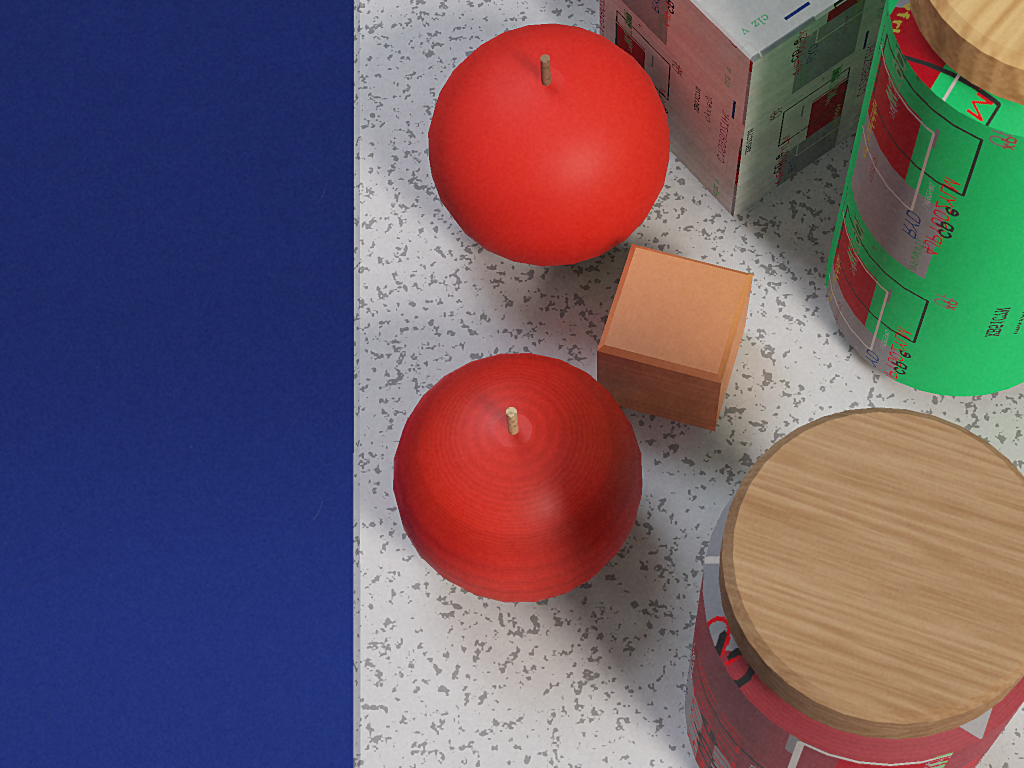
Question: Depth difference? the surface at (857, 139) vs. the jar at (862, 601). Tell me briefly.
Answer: About 9.1 centimeters further away.

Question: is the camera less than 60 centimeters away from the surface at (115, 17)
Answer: Nope

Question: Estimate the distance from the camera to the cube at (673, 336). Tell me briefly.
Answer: Its depth is about 47.7 centimeters.

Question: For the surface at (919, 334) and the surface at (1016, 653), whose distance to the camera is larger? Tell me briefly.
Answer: The more distant is the surface at (919, 334).

